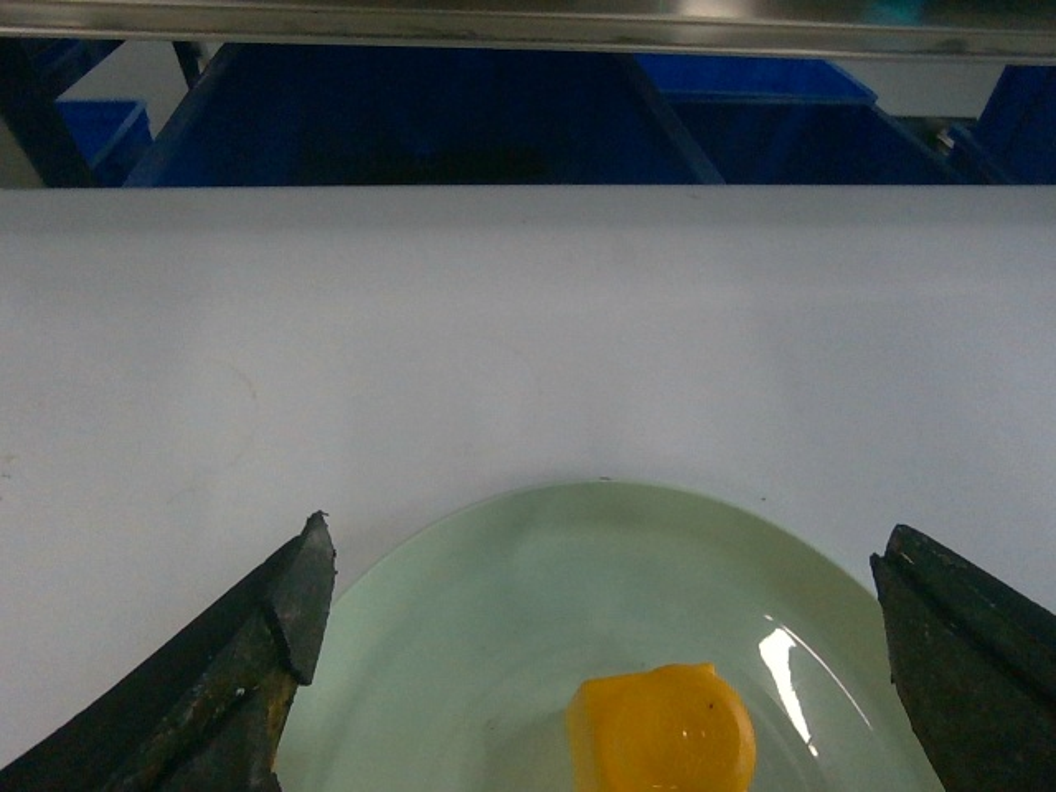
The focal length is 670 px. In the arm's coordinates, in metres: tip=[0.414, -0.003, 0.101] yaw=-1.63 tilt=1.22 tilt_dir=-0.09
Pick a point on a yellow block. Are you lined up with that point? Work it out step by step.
Yellow block: at (660, 751)
Going straight down, the gripper lands at: (556, 724)
Error right in the picture ≈ 0.015 m
Error up in the picture ≈ -0.017 m
Picture right, in the arm's axes = (cos(yaw), sin(yaw)) = (cos(-1.63), sin(-1.63)) = (-0.059, -0.998)
Picture up, in the arm's axes = (-sin(yaw), cos(yaw)) = (0.998, -0.059)
Move = error right × picture right + error up × picture up = 0.015 × (-0.059, -0.998) + (-0.017) × (0.998, -0.059) = (-0.018, -0.014) m
Target = tip + move = (0.414, -0.003) + (-0.018, -0.014) = (0.396, -0.017) m
Distance to move = √((-0.018)² + (-0.014)²) = 0.023 m
Lined up (within 0.02 m)? 0.023 ≥ 0.02, so no
